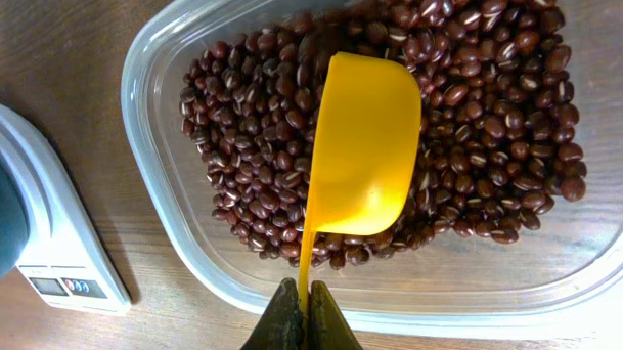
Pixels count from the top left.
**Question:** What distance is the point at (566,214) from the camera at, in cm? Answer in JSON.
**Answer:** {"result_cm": 14.1}

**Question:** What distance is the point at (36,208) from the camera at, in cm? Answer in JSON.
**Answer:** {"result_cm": 26.8}

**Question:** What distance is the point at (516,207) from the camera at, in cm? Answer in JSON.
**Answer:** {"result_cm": 11.3}

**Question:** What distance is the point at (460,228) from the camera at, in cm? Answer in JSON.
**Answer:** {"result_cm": 12.1}

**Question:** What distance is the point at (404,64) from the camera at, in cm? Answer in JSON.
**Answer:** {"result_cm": 11.2}

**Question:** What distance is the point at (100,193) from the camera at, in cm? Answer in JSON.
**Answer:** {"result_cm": 28.3}

